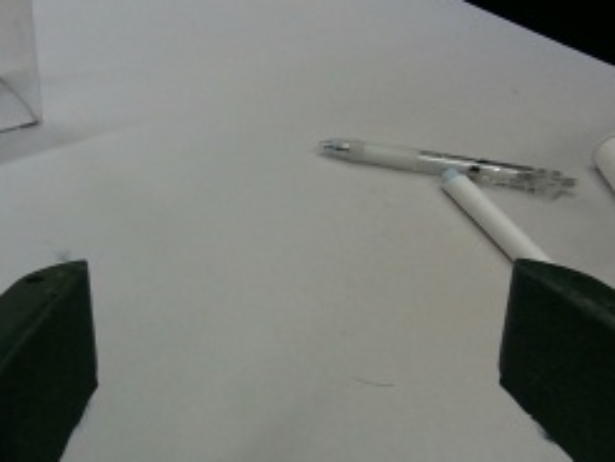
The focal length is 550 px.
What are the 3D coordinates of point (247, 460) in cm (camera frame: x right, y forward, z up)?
(-1.8, 16.1, -7.0)

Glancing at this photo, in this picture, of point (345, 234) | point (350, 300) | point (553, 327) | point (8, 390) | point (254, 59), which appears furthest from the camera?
point (254, 59)

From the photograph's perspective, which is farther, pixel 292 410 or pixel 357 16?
pixel 357 16

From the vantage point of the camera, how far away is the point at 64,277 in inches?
3.30

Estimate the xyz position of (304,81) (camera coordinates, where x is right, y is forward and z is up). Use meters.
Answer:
(-0.003, 0.375, 0.101)

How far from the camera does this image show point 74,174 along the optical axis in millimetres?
246

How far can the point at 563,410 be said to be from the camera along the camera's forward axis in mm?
85

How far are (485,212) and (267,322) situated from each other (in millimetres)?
135

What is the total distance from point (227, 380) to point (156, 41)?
27.7cm

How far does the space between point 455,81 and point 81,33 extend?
0.27 metres

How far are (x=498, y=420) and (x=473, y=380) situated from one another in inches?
0.66

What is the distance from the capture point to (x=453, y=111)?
38.5cm

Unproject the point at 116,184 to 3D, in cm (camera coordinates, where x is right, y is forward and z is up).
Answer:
(-8.9, 24.8, 2.2)

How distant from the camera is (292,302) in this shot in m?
0.22

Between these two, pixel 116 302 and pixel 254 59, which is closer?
pixel 116 302

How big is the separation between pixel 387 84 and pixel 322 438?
28.6 centimetres

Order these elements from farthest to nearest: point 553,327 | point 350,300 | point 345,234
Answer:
1. point 345,234
2. point 350,300
3. point 553,327

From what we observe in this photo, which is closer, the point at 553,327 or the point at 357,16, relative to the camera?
the point at 553,327

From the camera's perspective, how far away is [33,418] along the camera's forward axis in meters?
0.07

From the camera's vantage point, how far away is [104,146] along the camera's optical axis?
0.876 ft

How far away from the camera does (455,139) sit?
0.35 metres

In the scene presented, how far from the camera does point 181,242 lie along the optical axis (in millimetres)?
227

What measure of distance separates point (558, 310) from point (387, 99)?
0.31 meters
